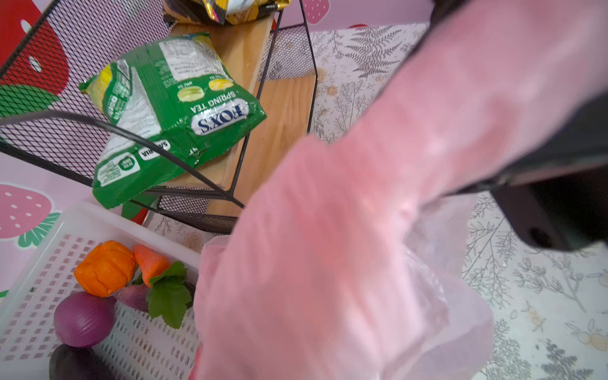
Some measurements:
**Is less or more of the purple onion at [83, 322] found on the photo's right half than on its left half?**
less

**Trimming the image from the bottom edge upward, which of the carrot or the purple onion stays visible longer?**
the carrot

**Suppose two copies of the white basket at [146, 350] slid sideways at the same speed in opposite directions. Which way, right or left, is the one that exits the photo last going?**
right

